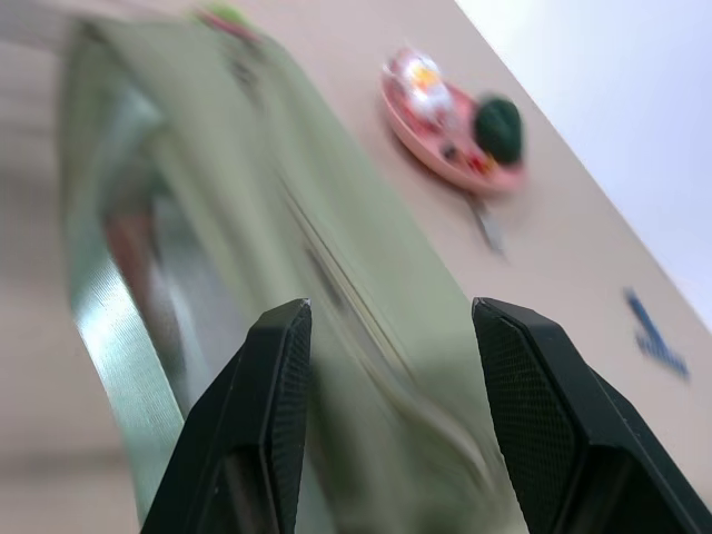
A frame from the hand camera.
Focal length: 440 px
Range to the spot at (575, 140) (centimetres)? 62.5
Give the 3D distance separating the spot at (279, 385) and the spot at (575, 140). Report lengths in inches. 26.8
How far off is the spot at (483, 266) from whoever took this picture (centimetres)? 38.9
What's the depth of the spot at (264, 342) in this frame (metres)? 0.076
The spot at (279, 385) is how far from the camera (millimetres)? 65
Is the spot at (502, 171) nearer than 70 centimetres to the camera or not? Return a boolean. true
